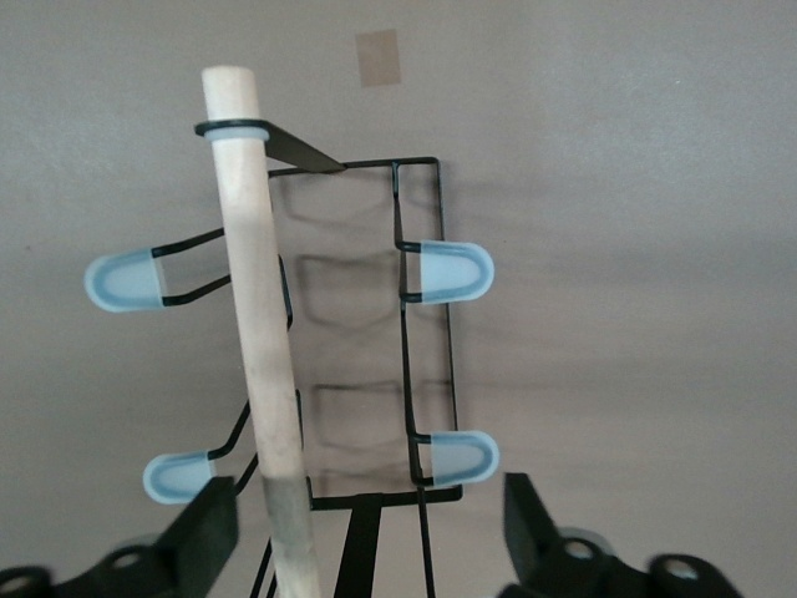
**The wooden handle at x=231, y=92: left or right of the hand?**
Left.

